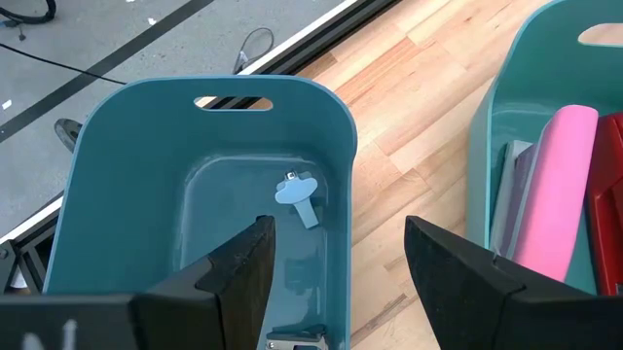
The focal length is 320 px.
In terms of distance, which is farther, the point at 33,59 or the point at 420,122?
the point at 33,59

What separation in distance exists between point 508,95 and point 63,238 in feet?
1.224

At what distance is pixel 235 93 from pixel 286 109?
39mm

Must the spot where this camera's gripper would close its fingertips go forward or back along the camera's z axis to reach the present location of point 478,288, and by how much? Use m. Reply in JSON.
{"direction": "back", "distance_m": 0.043}

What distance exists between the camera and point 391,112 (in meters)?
0.323

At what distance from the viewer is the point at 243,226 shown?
30.3 cm

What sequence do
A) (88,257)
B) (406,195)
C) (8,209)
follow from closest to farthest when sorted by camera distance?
(88,257), (406,195), (8,209)

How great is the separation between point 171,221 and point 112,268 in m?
0.074

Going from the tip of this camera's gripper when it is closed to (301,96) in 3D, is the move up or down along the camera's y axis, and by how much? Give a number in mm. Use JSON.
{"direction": "up", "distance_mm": 75}

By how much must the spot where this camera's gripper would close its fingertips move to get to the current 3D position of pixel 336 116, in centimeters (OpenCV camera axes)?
(0.5, -6.0, 10.2)

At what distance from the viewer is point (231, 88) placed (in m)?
0.218

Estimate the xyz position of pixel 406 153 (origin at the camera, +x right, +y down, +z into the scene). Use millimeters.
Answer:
(91, -25, 312)

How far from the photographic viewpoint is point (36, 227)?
1.008 feet

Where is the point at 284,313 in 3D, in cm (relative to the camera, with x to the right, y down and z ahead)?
(-2.7, 12.2, 28.3)

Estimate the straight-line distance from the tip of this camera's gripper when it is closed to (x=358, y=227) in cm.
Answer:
19.5

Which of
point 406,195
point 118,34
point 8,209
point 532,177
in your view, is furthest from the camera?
point 118,34

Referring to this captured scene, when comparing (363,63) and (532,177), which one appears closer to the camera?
(532,177)

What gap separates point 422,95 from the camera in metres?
0.324

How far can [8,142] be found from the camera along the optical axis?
4.313ft

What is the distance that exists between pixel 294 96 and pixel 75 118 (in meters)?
1.491

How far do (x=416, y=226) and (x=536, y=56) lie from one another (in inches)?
9.32

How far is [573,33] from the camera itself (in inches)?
8.97

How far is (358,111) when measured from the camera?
32.6 centimetres

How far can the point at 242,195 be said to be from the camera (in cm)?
31.0

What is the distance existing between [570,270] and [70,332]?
1.151ft

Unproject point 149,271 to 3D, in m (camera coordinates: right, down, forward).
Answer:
(-0.142, 0.081, 0.270)

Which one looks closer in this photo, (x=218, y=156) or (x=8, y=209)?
(x=218, y=156)
